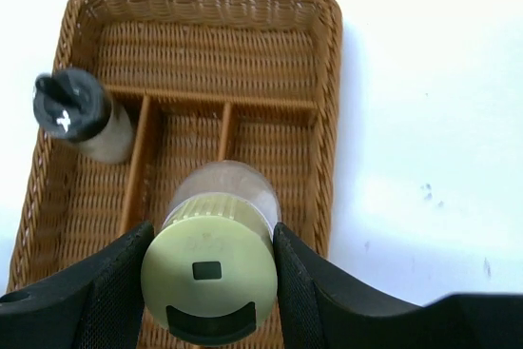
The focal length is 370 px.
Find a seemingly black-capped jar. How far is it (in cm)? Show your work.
Location: (73, 108)
Endpoints: (69, 142), (100, 84)
Size in pixels = sqrt((100 - 69)^2 + (142 - 84)^2) = 66 px
True size ≈ 5.6 cm
Distance = focal length * true size / size in pixels = 370 * 5.6 / 66 = 31.4 cm
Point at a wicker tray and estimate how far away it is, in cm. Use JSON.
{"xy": [222, 67], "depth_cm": 42.9}
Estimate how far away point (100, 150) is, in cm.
36.4
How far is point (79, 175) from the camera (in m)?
0.42
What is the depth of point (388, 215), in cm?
38.9
